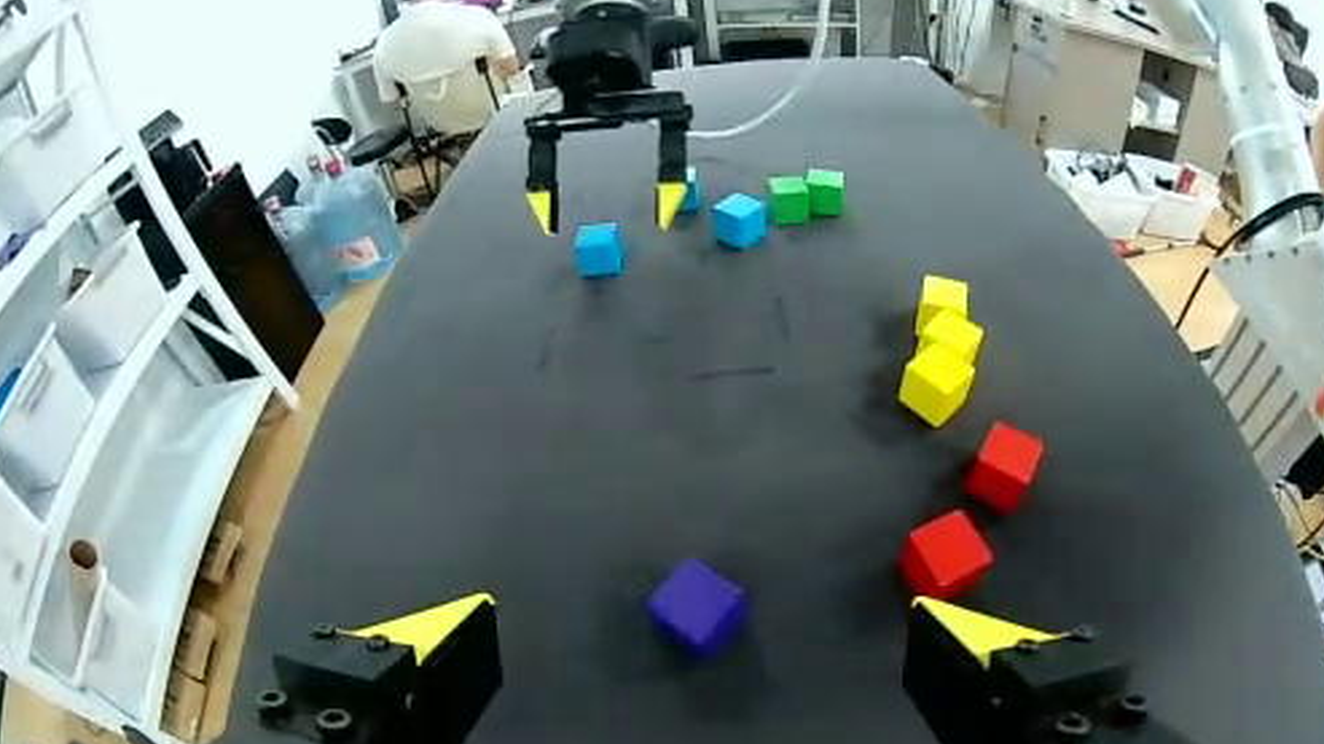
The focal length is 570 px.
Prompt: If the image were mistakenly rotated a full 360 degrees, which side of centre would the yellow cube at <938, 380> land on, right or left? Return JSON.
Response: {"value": "right"}

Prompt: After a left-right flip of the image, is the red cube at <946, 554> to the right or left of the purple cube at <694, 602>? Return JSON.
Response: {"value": "left"}

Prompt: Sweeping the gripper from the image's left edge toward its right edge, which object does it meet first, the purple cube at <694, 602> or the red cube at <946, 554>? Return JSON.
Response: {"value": "the purple cube"}

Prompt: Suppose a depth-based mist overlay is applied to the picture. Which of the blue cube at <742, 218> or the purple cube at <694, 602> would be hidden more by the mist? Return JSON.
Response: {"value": "the blue cube"}

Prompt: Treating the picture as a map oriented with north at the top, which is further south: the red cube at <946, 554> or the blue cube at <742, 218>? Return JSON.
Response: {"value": "the red cube"}

